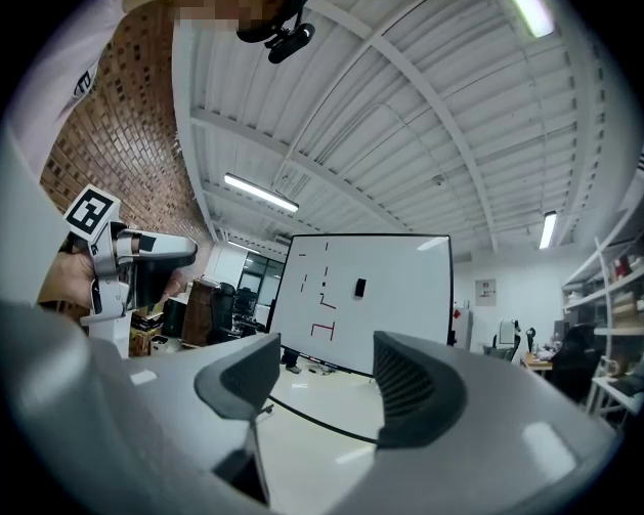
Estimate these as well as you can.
Estimate the distance from the camera to the spot at <342, 206>. Give it in meters.
Answer: Approximately 2.82 m.
Give the depth of the spot at <447, 148> relative to the camera. Give it in meters.
Answer: Approximately 1.23 m.
Which is closest to the camera between the spot at <255, 157> and the spot at <248, 248>?
Answer: The spot at <255, 157>.
Which sits further from the lens, the spot at <226, 258> or the spot at <425, 248>?
Answer: The spot at <226, 258>.
Work out how far the spot at <237, 244> is from the camera's viewpoint. Give it in meters.
Answer: Approximately 4.47 m.
Please give distance of the spot at <255, 157> from the spot at <237, 244>. Give it in meters.
Answer: Approximately 3.17 m.
How far is the spot at <248, 248> from the spot at <226, 258>? Give it in meters.
Answer: Approximately 0.86 m.
